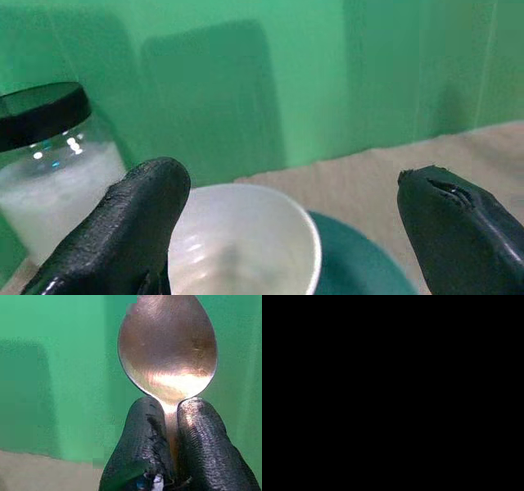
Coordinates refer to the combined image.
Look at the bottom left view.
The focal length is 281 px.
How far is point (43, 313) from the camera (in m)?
0.361
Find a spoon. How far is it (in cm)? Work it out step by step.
Position in the image: (167, 340)
Edges: (140, 389), (216, 349)
Size in pixels = sqrt((216 - 140)^2 + (389 - 349)^2) = 86 px
Physical size: about 3.5 cm
Distance from the camera = focal length * physical size / size in pixels = 281 * 3.5 / 86 = 11.4 cm
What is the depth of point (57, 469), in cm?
42.1
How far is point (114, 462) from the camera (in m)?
0.065
